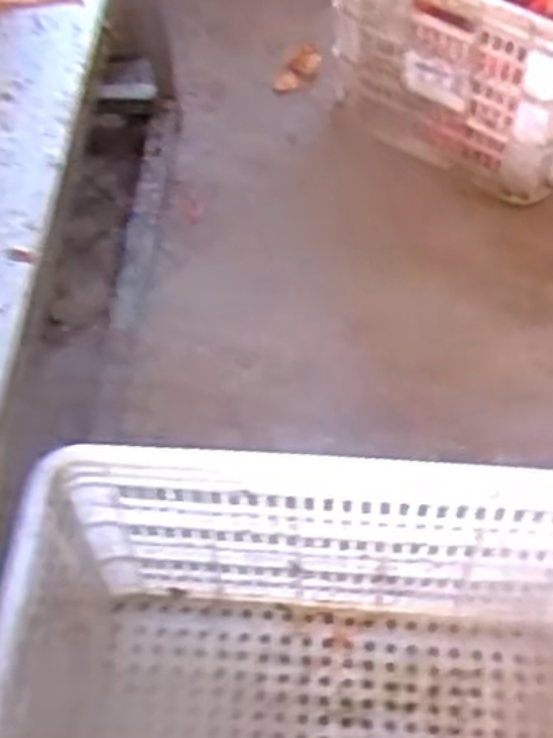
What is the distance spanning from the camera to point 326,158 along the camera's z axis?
1.516 metres

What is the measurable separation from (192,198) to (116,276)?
19.1cm

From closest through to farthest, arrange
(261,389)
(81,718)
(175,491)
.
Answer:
1. (175,491)
2. (81,718)
3. (261,389)

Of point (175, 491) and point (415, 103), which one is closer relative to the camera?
point (175, 491)

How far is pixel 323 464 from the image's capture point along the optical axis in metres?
0.880

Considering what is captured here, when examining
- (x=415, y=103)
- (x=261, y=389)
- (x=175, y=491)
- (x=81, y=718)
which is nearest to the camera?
(x=175, y=491)

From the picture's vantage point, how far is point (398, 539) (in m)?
0.957

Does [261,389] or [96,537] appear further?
[261,389]

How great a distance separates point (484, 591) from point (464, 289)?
1.532 ft

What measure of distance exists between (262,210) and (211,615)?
2.005 feet

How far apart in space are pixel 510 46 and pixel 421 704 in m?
0.783

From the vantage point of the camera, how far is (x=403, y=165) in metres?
1.441

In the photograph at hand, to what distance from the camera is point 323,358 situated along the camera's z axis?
1.302 m

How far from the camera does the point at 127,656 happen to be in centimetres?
106.7

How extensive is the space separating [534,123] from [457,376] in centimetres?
35.4

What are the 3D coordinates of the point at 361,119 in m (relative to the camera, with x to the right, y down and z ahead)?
(0.121, -0.354, 1.472)

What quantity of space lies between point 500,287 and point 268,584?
535 millimetres

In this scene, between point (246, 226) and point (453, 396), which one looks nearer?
point (453, 396)

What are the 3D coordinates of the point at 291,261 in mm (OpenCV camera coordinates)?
(20, -145, 1396)

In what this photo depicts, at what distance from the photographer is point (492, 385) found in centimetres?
128.5

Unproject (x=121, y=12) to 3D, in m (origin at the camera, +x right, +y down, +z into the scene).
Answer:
(-0.252, -0.576, 1.677)

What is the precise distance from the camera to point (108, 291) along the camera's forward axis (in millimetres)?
1321

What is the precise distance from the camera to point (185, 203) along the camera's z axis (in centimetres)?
145.3
